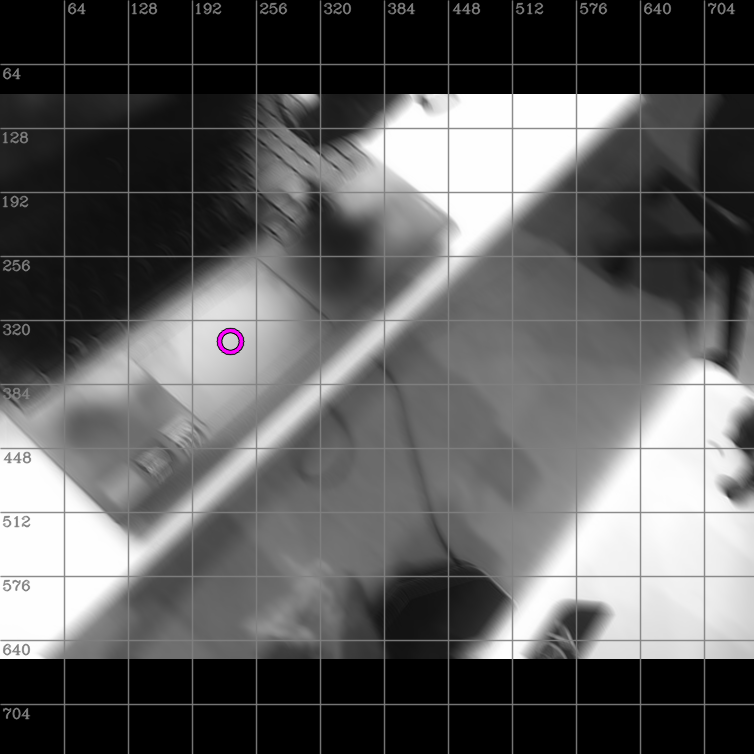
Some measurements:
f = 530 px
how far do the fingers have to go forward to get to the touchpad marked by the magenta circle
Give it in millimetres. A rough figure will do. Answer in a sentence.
Counting only the direction the gripper points, the touchpad marked by the magenta circle is ahead of the jaw tips by 283 mm.
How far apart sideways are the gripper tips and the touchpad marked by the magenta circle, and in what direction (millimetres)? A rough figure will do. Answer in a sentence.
The sideways correction needed to align the end effector with the touchpad marked by the magenta circle is 106 mm to the left.
